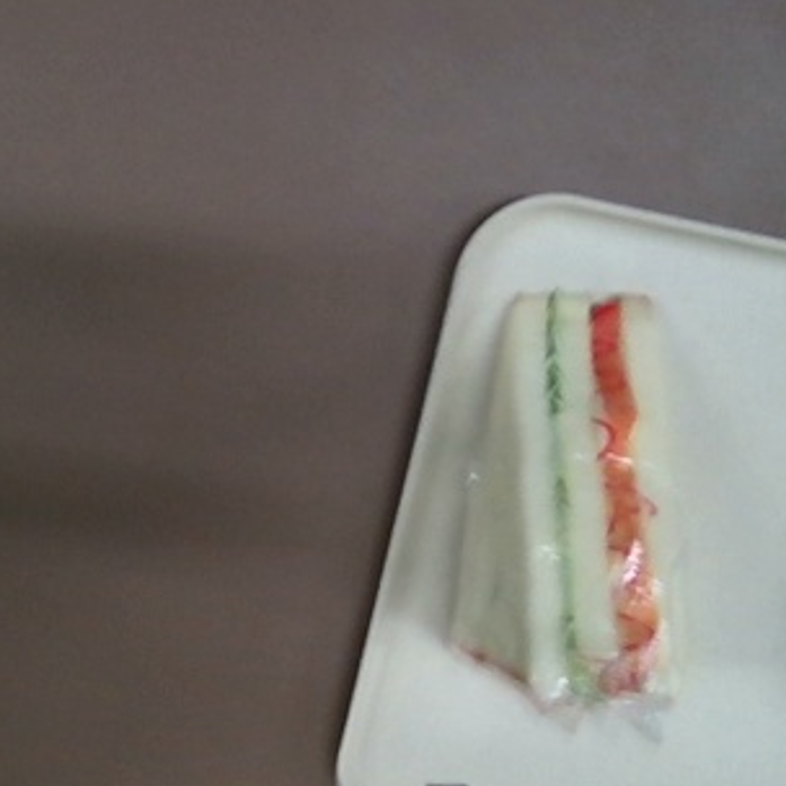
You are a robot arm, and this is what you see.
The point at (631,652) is 66 mm above the work surface.
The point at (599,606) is 63 mm above the work surface.
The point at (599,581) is 59 mm above the work surface.
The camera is 372 mm above the work surface.
